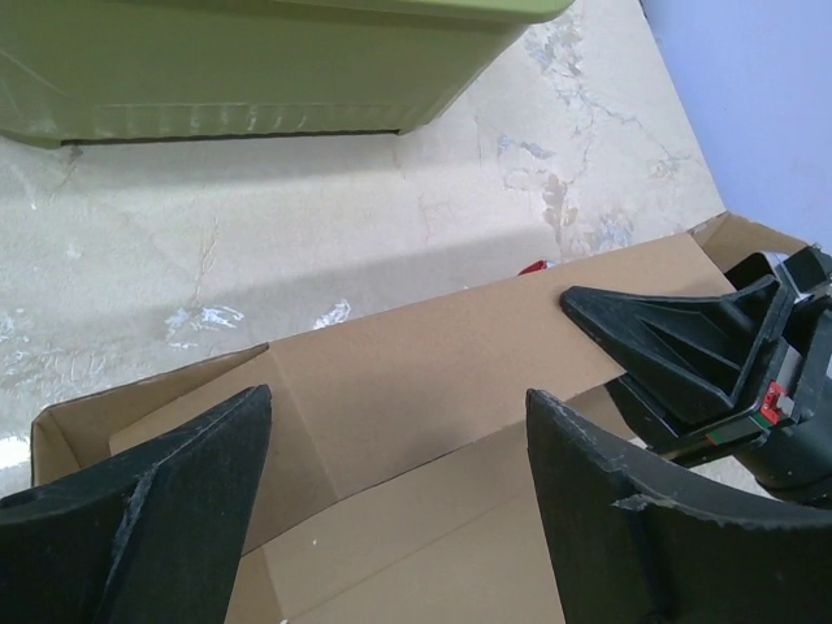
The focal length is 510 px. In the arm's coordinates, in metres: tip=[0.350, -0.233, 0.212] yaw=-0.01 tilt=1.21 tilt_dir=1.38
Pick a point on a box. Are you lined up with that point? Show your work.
Box: at (397, 507)
Going straight down, the gripper lands at: (366, 410)
Gap right in the picture ≈ 0.087 m
Gap up in the picture ≈ -0.038 m
Picture right, in the arm's axes = (cos(yaw), sin(yaw)) = (cos(-0.01), sin(-0.01)) = (1.000, -0.010)
Picture up, in the arm's axes = (-sin(yaw), cos(yaw)) = (0.010, 1.000)
Move = gap right × picture right + gap up × picture up = 0.087 × (1.000, -0.010) + (-0.038) × (0.010, 1.000) = (0.087, -0.039) m
New position = tip + move = (0.350, -0.233) + (0.087, -0.039) = (0.437, -0.272) m
Distance to move = √(0.087² + (-0.039)²) = 0.095 m
Lined up (within 0.02 m)? 0.095 ≥ 0.02, so no
